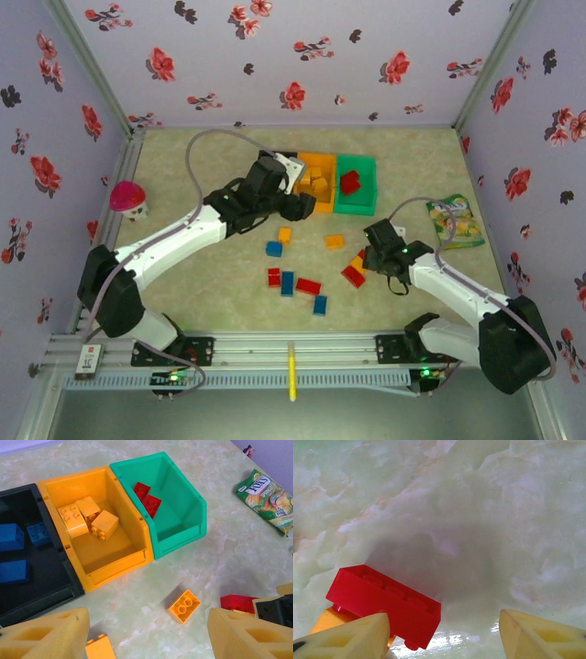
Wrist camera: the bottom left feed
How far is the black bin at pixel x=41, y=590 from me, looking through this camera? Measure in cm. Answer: 28.0 cm
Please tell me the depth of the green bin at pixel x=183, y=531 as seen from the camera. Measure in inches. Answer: 12.7 in
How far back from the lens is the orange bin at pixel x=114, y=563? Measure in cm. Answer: 27.5 cm
